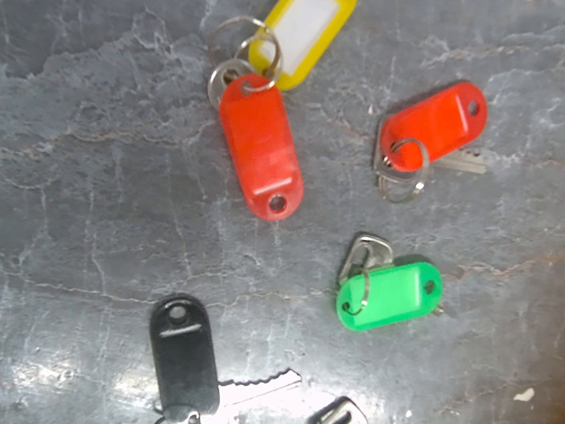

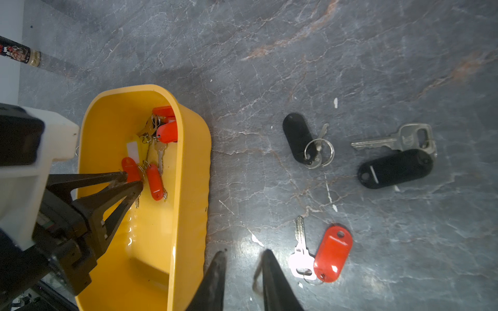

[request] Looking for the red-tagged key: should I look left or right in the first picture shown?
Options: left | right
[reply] right
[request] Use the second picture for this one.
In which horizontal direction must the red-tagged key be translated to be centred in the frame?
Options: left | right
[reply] left
